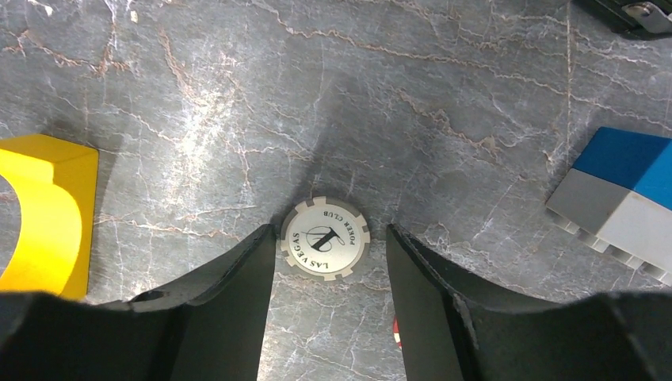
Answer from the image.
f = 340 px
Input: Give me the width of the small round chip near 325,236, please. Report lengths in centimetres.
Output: 3.8 cm
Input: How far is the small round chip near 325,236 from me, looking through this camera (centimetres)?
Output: 15.0 cm
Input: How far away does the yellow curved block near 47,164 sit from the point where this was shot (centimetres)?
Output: 12.0 cm
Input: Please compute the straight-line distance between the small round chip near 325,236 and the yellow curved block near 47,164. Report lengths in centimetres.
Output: 10.6 cm
